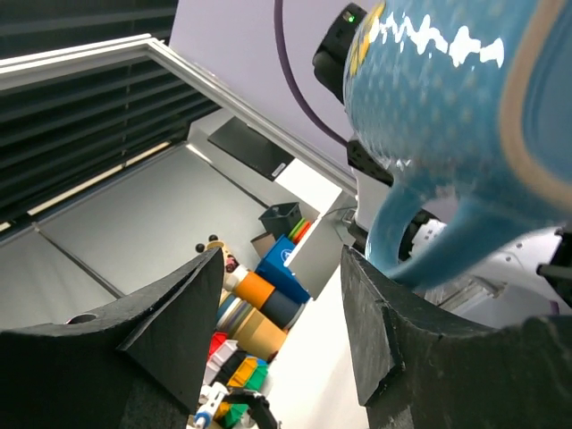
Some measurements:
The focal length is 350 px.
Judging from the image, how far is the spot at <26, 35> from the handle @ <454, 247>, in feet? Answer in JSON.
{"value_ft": 7.6}

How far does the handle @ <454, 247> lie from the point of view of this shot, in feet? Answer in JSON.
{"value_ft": 0.3}

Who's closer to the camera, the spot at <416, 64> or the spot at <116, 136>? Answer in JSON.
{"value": "spot at <416, 64>"}

